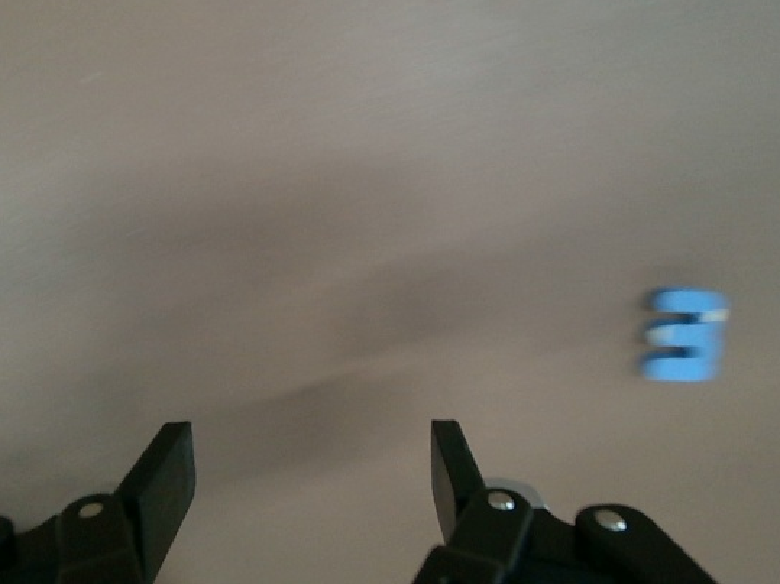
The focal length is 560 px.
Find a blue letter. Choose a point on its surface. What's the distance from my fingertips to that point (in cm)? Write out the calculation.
Where the fingertips would meet: pixel (310, 443), depth ≈ 16.4 cm
Blue letter: pixel (685, 336), depth ≈ 21.7 cm
Forward = object depth − fingertip depth = 21.7 − 16.4 = 5.3 cm
Right of the fingertips ≈ 14.3 cm
Down from the fingertips ≈ -2.2 cm
Distance = √(forward² + right² + down²) = √(5.3² + 14.3² + (-2.2)²) = 15.4 cm
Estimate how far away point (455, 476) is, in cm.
12.3
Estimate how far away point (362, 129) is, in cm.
20.4
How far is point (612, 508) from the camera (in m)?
0.104
